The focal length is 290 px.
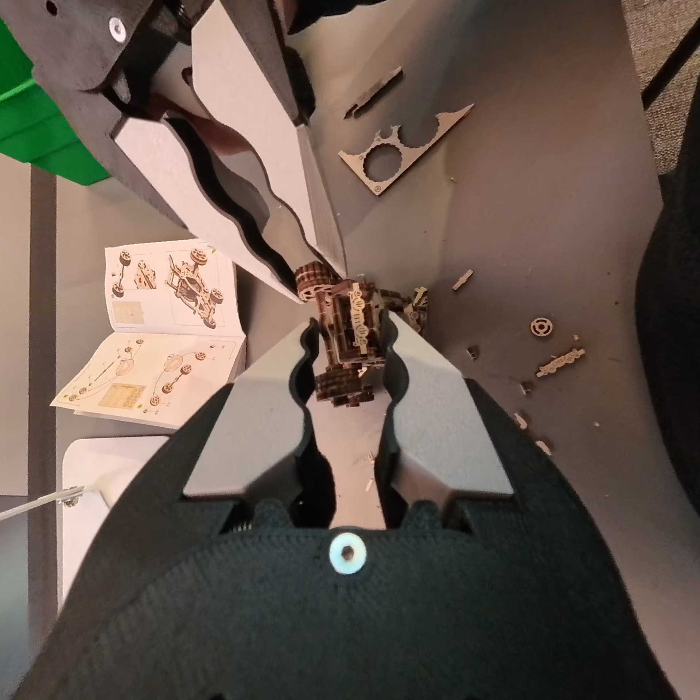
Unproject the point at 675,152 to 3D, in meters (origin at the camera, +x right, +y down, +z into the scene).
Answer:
(0.819, -0.497, 0.740)

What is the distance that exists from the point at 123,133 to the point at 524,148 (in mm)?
245

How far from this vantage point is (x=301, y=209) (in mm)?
125

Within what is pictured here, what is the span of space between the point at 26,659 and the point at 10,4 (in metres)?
0.564

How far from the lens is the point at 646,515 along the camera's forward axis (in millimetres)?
182

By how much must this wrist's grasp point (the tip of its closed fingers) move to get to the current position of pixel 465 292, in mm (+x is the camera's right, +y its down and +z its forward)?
(86, -28, 68)

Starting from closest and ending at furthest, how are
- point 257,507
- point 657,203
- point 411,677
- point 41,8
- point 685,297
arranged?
point 411,677
point 257,507
point 41,8
point 685,297
point 657,203

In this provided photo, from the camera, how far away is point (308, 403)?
249 mm

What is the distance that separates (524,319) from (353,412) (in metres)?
0.143

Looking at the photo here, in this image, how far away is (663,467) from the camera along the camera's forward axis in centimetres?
18.1

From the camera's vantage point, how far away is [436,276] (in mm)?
226

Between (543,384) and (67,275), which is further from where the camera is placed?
(67,275)

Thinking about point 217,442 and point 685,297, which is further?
point 685,297

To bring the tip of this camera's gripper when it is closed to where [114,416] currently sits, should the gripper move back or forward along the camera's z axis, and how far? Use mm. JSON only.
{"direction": "forward", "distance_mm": 106}

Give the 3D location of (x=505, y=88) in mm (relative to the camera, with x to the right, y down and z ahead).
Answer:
(116, -196, 220)

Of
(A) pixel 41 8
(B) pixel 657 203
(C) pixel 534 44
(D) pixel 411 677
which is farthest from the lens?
(C) pixel 534 44

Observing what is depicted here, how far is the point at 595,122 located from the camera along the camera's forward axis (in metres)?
0.202

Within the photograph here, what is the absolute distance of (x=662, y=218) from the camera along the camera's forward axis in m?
0.179

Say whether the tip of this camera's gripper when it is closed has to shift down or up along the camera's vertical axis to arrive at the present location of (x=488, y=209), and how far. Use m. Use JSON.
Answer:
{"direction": "up", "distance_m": 0.089}

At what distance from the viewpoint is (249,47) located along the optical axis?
9.9cm

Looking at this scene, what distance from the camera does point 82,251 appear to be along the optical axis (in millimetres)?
338

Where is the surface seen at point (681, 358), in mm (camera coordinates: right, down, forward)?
(186, 5, 164)

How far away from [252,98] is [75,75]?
2.60 inches

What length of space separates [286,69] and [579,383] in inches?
9.12

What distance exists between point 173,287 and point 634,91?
380 millimetres

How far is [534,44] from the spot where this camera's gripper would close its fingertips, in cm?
25.7
